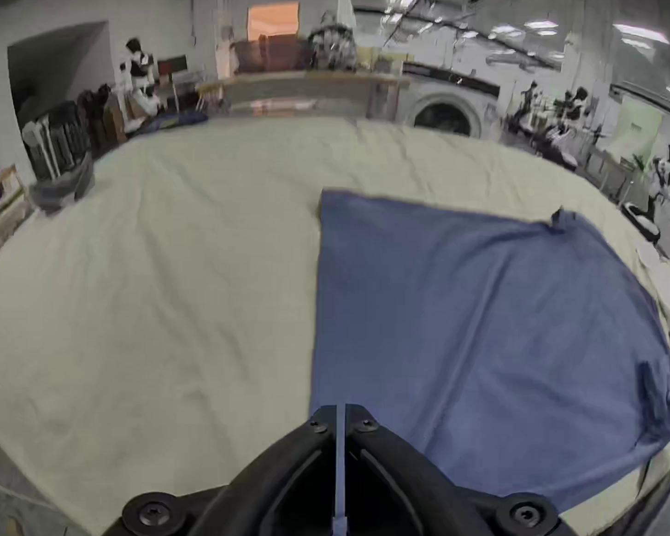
Tell me if the point at (144,108) is nearer to the camera than 1300 millimeters. Answer yes or no.
=> no
Looking at this photo, what's the depth of the point at (405,346)?
=> 222 millimeters
More than 540 millimeters between the camera and the point at (465,297)? Answer yes or no.
=> no
Of the point at (409,120) and the point at (496,254), which is a longer way from the camera?
=> the point at (409,120)
How much distance lies between the point at (409,120) and the point at (496,254), point to point?
=> 1311 millimeters
Of the point at (517,119) and the point at (548,421), which lies nearer to the camera?
=> the point at (548,421)
